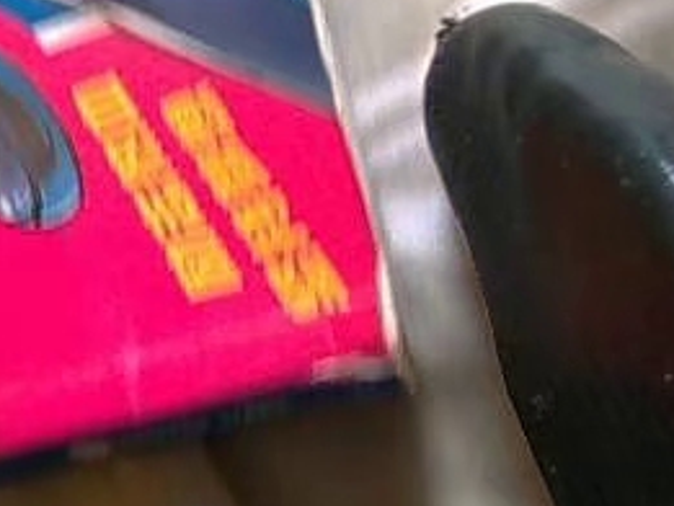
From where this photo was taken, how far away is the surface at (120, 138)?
10.9 cm
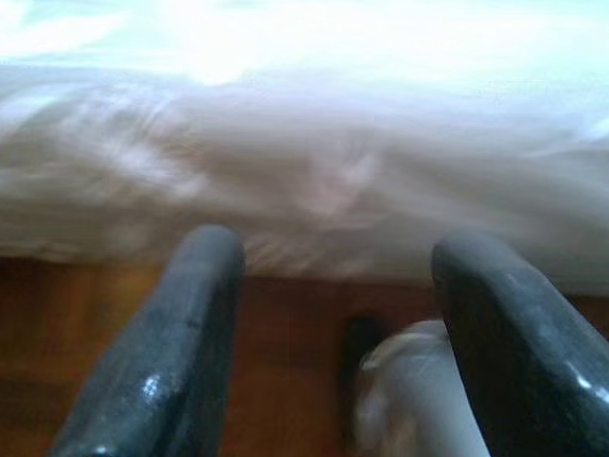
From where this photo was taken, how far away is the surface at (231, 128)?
24.8 cm
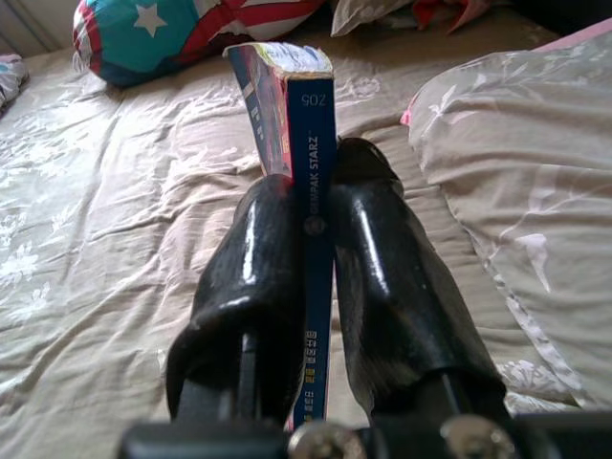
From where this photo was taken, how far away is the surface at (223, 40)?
92.2 cm
